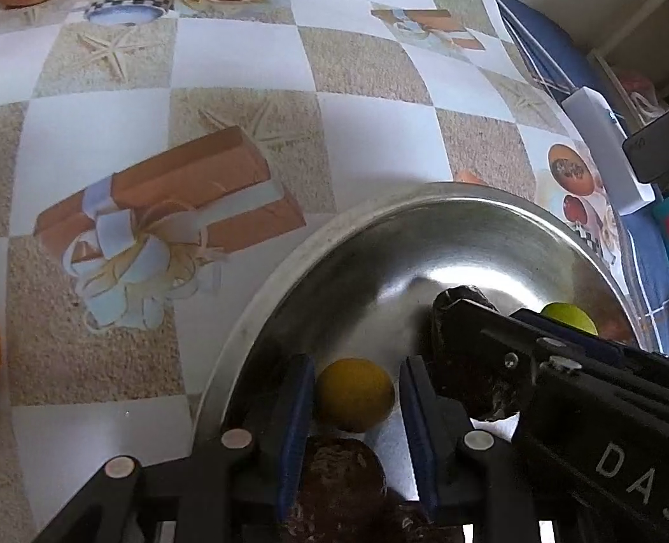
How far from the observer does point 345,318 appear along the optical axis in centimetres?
14.1

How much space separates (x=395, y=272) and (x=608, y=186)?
9.65 inches

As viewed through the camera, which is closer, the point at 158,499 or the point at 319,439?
the point at 158,499

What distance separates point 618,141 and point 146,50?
1.123 ft

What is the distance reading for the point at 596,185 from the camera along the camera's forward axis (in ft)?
0.775

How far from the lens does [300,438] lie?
0.293 ft

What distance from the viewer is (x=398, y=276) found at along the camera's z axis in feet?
0.500

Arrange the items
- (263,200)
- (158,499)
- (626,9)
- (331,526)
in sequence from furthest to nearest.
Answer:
(626,9) → (263,200) → (331,526) → (158,499)

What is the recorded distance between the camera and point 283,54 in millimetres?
174

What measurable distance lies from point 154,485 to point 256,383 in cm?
4.4

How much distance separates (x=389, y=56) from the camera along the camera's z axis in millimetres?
200

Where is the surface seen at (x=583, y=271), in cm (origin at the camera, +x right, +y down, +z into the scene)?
(12.7, 0.0, 17.2)

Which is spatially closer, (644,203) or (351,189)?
(351,189)

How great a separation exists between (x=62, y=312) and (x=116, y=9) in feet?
0.538

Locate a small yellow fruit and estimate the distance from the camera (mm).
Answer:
(354, 395), 117 mm

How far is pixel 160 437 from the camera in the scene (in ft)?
0.366

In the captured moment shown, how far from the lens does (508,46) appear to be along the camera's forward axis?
28.6 centimetres

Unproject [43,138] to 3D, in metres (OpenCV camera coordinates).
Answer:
(-0.119, -0.053, 0.120)
